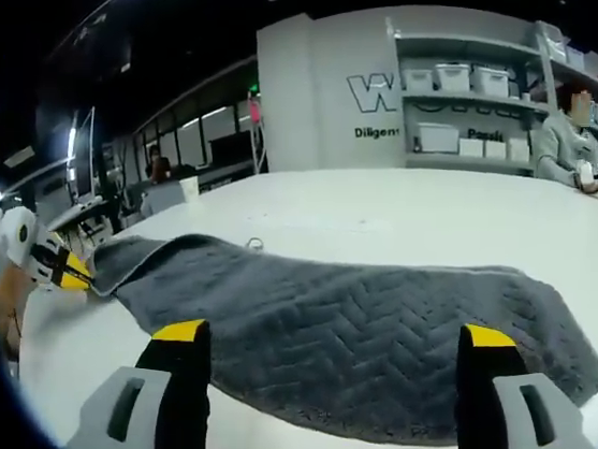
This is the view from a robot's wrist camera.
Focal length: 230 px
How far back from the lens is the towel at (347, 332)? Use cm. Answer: ~15.1 cm
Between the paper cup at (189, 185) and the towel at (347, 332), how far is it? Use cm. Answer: ~75.3 cm
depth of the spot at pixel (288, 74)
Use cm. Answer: ~228.2 cm
